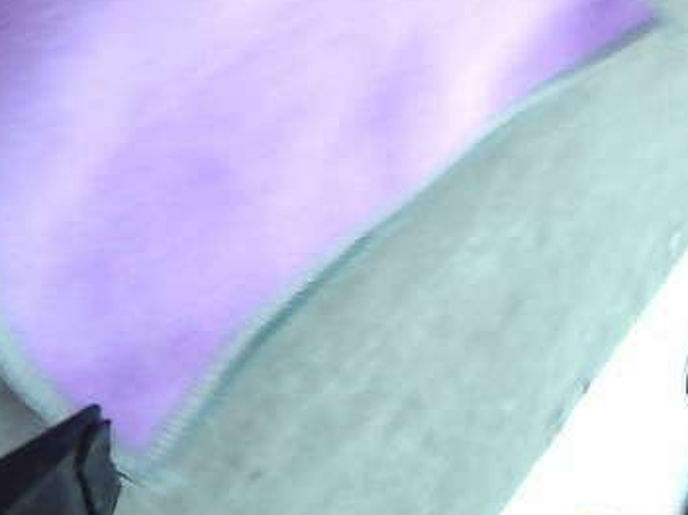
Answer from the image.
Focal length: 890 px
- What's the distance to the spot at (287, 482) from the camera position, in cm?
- Approx. 27.7 cm
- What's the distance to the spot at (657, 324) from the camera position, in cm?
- Approx. 48.1 cm
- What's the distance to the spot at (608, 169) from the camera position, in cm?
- Approx. 38.6 cm
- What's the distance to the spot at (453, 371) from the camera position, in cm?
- Approx. 33.5 cm
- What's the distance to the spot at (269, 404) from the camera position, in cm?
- Approx. 26.0 cm
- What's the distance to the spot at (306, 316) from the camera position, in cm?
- Approx. 26.1 cm
